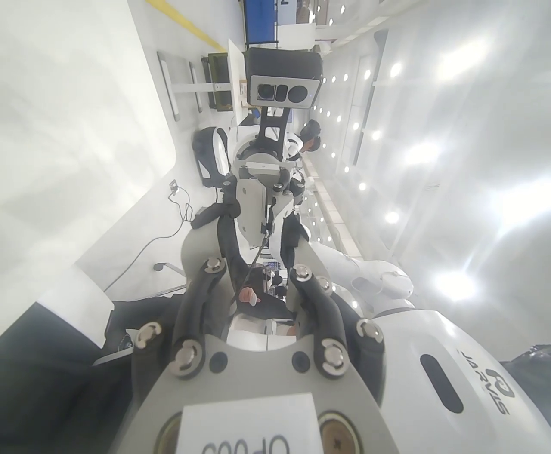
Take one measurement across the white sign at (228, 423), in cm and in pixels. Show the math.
Actual span ~ 3.3 cm
Edge pixels: (181, 423), (317, 423)
Apparent span = 317 - 181 = 136 px
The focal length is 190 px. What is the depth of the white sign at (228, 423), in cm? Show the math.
Distance = focal length * actual span / apparent span = 190 * 3.3 / 136 = 4.6 cm
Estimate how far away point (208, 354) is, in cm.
6.2
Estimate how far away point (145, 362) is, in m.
0.06
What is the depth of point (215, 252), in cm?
11.0
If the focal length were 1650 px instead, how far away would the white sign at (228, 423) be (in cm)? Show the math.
Distance = focal length * actual span / apparent span = 1650 * 3.3 / 136 = 40.0 cm
